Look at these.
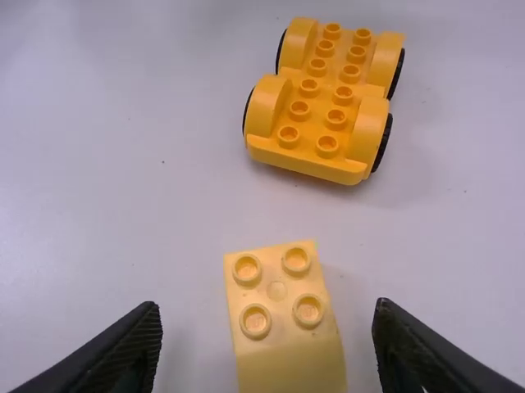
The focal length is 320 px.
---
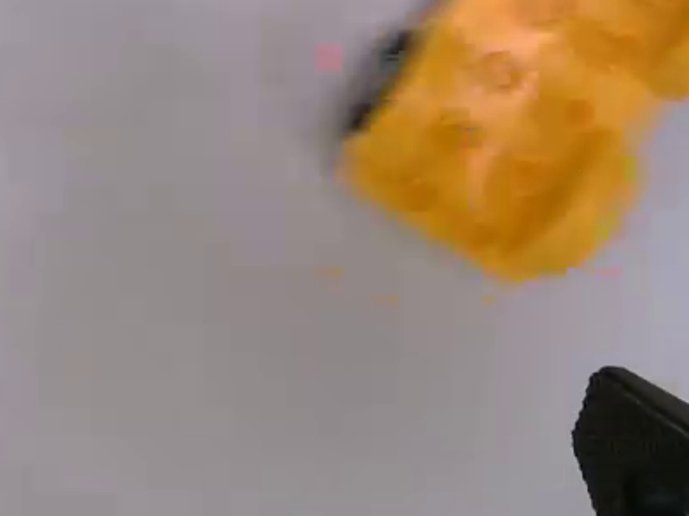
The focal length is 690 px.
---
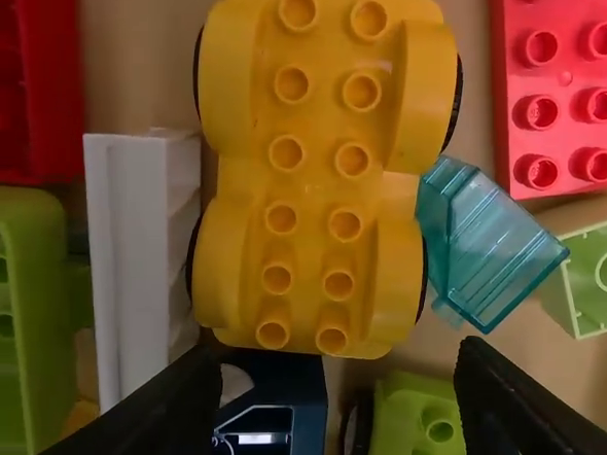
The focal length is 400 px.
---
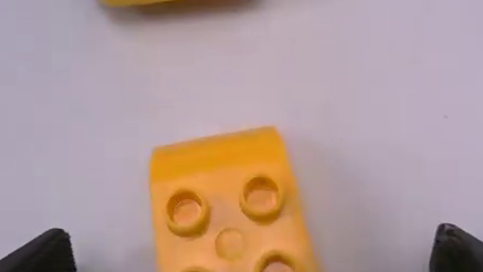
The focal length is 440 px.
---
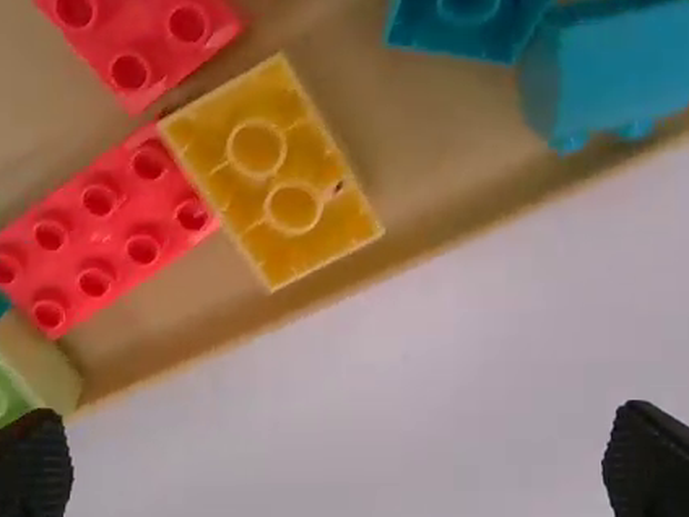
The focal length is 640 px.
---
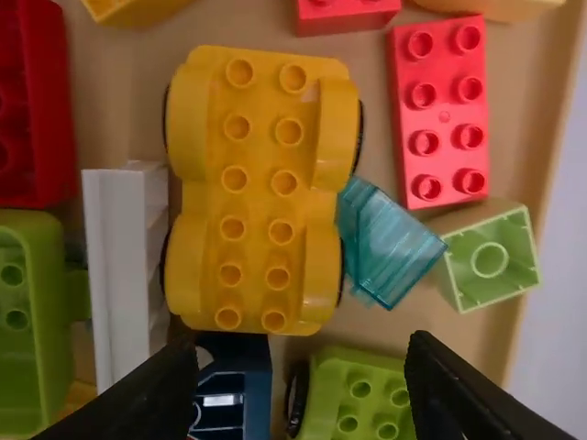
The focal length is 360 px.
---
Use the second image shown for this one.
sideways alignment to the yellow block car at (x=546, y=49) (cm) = 6.4 to the right
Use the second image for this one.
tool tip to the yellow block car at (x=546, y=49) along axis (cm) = 7.2
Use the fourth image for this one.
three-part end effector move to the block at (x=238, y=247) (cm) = 0.3 to the left / 0.8 up / 0.7 back
